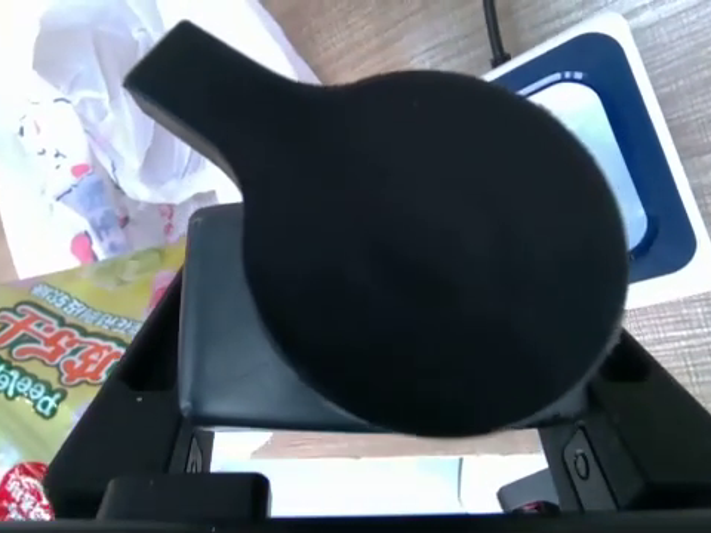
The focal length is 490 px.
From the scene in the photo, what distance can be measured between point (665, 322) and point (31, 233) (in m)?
0.383

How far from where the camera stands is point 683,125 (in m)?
0.209

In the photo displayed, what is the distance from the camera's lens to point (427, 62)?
0.809 feet

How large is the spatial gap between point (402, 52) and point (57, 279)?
0.776 feet

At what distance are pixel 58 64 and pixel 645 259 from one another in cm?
34.3

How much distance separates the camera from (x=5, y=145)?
0.954ft

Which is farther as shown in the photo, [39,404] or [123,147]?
[123,147]

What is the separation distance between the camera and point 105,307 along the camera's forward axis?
26.8 centimetres

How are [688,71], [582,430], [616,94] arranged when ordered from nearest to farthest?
[582,430]
[616,94]
[688,71]

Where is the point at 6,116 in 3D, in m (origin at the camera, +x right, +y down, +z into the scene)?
(-0.219, -0.094, 0.285)

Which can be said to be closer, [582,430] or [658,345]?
[582,430]

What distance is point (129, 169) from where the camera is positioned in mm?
335

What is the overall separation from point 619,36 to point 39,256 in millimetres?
360

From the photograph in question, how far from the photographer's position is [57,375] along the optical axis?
0.227m

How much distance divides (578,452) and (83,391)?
0.719 ft

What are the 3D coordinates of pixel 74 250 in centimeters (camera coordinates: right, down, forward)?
(-21.5, -1.2, 35.4)

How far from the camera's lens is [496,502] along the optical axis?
286mm

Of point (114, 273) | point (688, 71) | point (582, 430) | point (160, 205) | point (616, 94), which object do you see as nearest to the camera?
point (582, 430)

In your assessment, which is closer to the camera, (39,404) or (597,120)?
(597,120)

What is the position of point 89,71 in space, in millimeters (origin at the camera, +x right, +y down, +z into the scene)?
(-185, -136, 320)

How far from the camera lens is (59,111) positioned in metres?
0.295

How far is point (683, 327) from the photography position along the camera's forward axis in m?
0.226

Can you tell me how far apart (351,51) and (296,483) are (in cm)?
29.6
